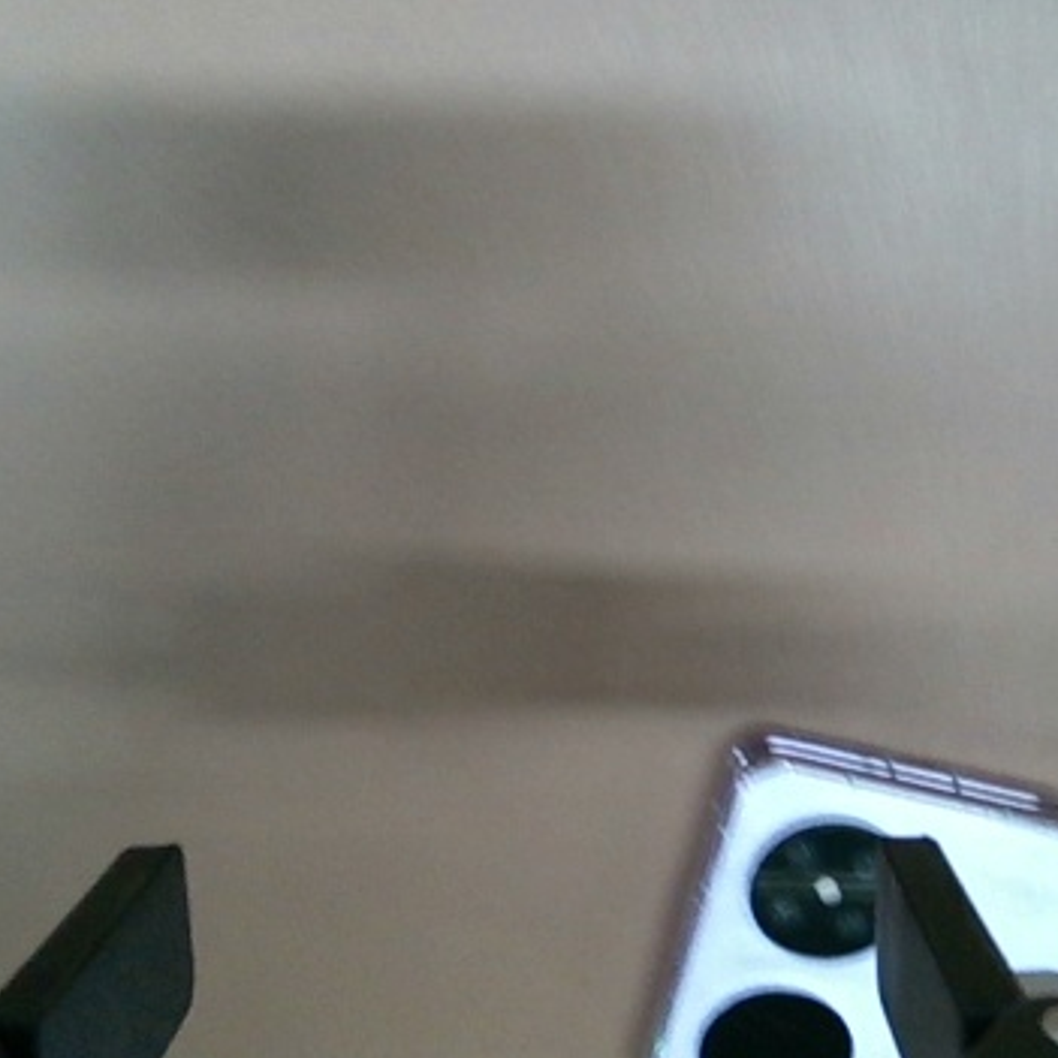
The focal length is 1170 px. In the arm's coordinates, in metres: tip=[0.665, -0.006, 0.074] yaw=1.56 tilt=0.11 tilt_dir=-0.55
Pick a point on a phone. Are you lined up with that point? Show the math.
Phone: at (773, 1047)
Where the gripper would land: (574, 650)
Error right in the image: about 0.041 m
Error up in the image: about -0.089 m
Image right, in the arm's axes = (cos(yaw), sin(yaw)) = (cos(1.56), sin(1.56)) = (0.011, 1.000)
Image up, in the arm's axes = (-sin(yaw), cos(yaw)) = (-1.000, 0.011)
Move = error right * image right + error up * image up = 0.041 * (0.011, 1.000) + (-0.089) * (-1.000, 0.011) = (0.089, 0.040) m
New position = tip + move = (0.665, -0.006) + (0.089, 0.040) = (0.754, 0.034) m
Distance to move = sqrt(0.089^2 + 0.040^2) = 0.098 m
Lined up (within 0.02 m)? 0.098 >= 0.02, so no
